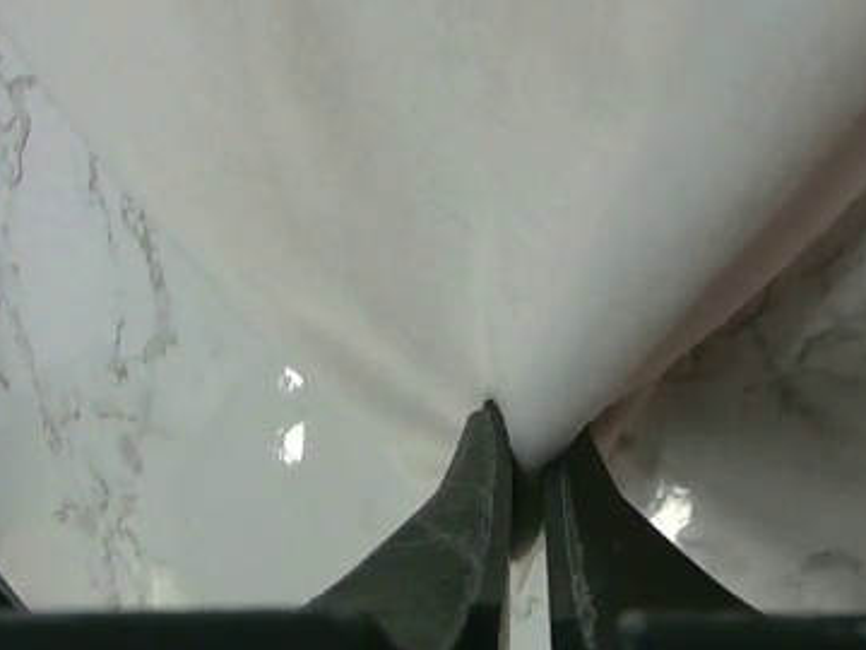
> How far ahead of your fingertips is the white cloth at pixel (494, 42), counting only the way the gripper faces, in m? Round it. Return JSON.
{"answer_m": 0.04}
